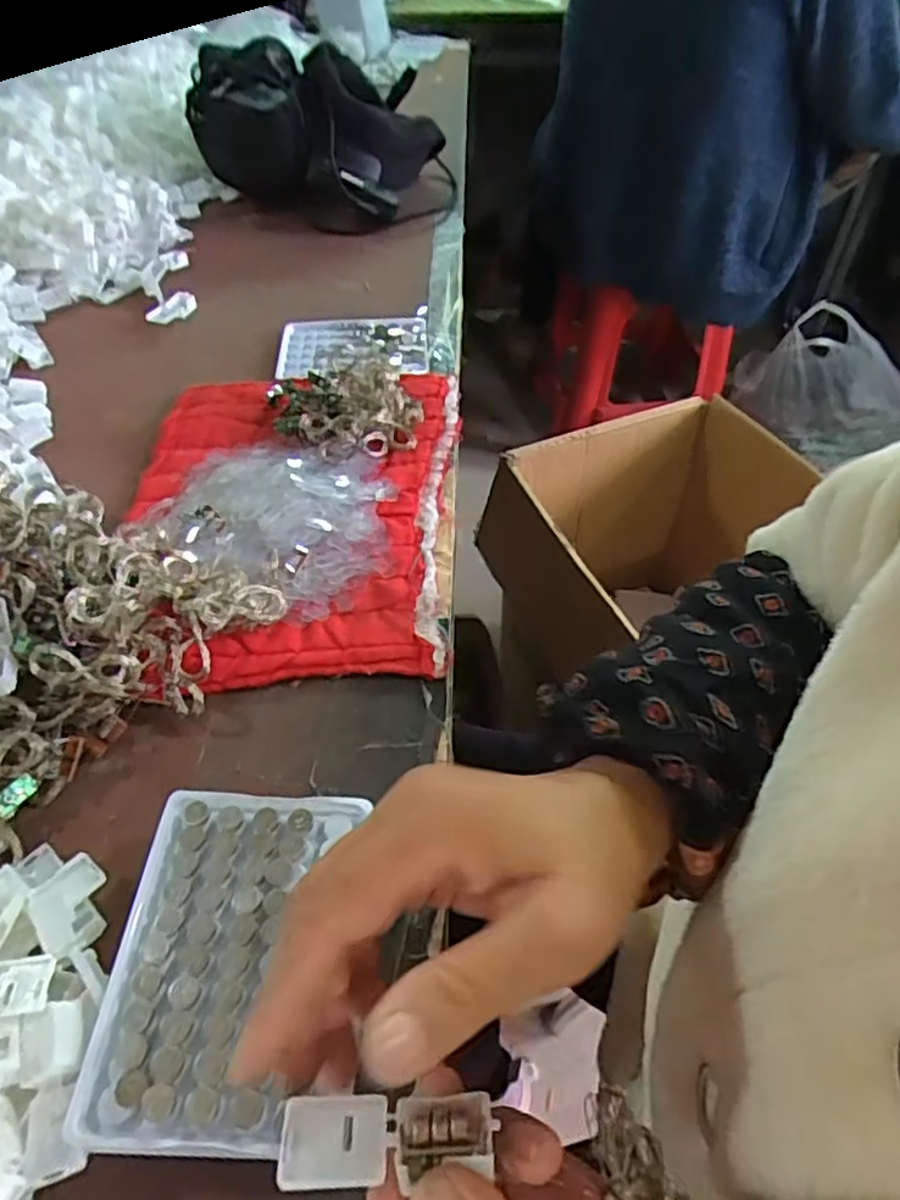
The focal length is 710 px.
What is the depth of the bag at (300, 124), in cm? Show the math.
Edge pixels: (192, 137), (445, 137)
True size ≈ 30.5 cm
Size in the image = 445 - 192 = 253 px
Depth = focal length · true size / size in the image = 710 · 30.5 / 253 = 85.6 cm
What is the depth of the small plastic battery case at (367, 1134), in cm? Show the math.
Edge pixels: (279, 1145), (493, 1143)
True size ≈ 5.6 cm
Size in the image = √((493 - 279)² + (1145 - 1143)²) = 214 px
Depth = focal length · true size / size in the image = 710 · 5.6 / 214 = 18.6 cm
